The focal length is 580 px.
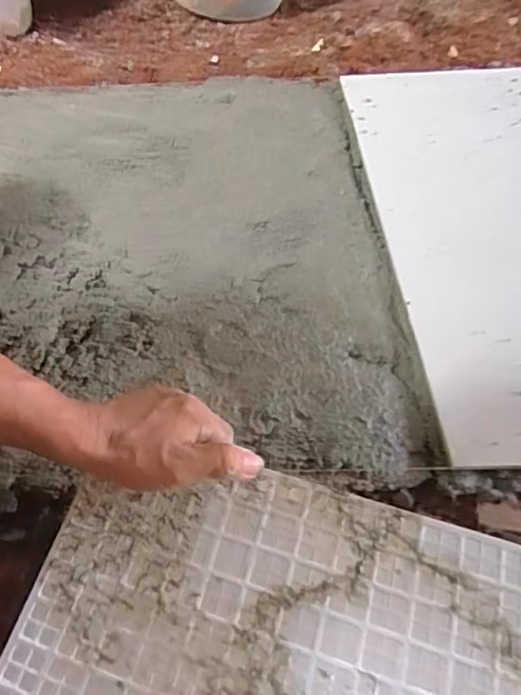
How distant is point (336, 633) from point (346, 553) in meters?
0.05

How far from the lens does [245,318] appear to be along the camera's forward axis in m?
0.57

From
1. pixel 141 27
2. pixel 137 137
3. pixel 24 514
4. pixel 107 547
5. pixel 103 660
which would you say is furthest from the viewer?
pixel 141 27

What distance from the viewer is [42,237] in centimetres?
62.7

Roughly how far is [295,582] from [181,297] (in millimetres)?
309

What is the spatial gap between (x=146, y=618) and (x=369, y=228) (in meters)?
0.47

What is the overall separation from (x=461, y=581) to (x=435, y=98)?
64.0 cm

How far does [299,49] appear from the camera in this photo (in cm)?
94.4

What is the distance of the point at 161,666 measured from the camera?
338 millimetres

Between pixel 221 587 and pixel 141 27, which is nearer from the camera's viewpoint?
pixel 221 587

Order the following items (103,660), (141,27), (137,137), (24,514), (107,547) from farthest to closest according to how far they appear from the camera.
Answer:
1. (141,27)
2. (137,137)
3. (24,514)
4. (107,547)
5. (103,660)

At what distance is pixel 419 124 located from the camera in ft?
2.49

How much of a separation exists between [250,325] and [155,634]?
29.4 cm

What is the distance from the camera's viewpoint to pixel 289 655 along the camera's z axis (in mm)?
346

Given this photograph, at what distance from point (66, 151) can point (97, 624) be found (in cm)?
59.0

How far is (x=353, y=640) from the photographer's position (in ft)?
1.16

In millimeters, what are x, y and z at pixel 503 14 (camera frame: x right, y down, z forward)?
(413, -580, 1066)

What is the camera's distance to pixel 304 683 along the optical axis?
339 millimetres

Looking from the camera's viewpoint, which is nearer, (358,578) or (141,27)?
(358,578)

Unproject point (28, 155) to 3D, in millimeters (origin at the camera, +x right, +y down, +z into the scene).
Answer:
(-305, -249, 723)

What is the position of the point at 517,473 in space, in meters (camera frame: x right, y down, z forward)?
(0.196, 0.099, 0.479)

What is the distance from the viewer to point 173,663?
339mm

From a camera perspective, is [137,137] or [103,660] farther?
[137,137]
